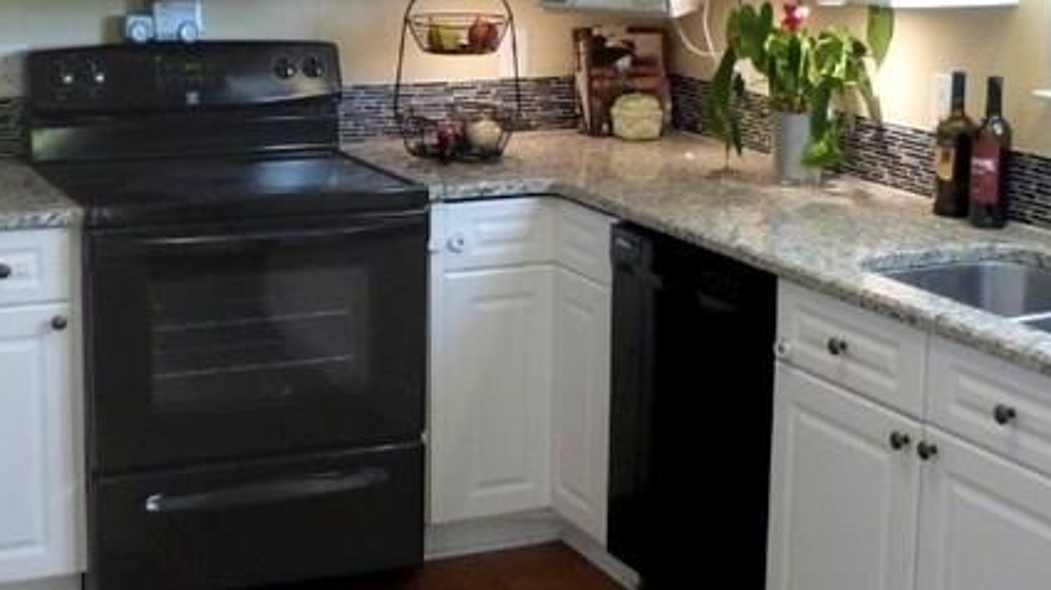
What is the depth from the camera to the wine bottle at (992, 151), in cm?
373.4
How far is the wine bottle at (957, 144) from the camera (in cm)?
383.7
